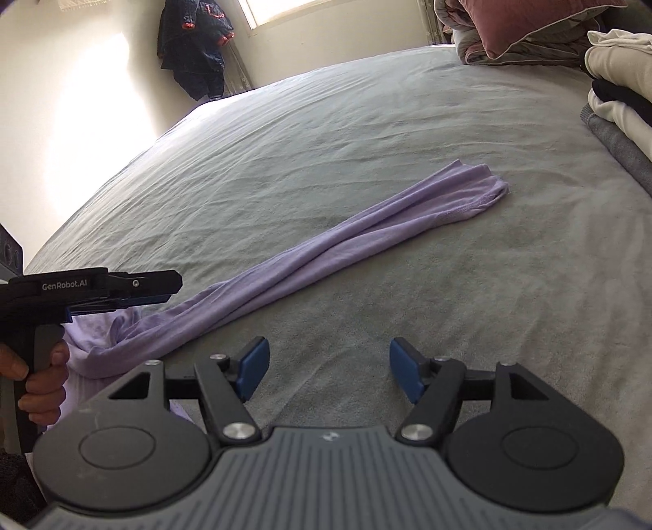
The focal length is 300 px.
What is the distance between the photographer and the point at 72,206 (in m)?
1.380

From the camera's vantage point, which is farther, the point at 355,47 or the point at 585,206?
the point at 355,47

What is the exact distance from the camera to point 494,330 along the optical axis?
146 mm

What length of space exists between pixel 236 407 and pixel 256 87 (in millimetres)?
2932

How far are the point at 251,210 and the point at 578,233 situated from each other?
33.0cm

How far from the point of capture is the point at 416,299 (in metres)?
0.180

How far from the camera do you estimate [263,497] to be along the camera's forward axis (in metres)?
0.040

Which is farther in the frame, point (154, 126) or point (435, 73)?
point (154, 126)

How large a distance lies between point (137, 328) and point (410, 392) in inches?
8.87

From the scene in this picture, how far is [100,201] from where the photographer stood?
852 millimetres

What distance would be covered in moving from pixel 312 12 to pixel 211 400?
2.717 m

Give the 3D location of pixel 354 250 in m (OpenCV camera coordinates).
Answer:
(0.019, -0.015, 0.222)

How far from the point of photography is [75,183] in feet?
4.527

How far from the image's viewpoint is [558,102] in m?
0.321

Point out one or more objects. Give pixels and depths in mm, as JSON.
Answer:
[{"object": "dark coat", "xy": [196, 45], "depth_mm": 1739}]

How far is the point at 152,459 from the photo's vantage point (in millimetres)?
44

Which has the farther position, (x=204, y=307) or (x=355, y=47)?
(x=355, y=47)

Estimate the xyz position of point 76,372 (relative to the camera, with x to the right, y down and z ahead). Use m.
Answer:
(-0.221, 0.089, 0.186)
